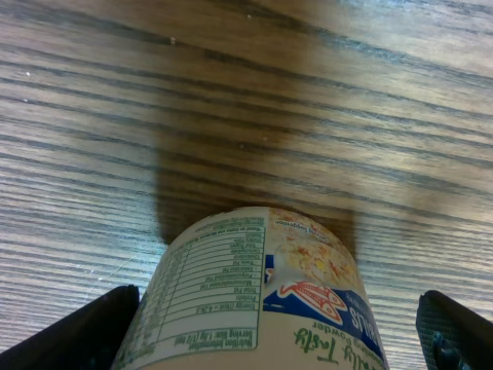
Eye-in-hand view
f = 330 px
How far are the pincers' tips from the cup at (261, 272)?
about 2.7 cm
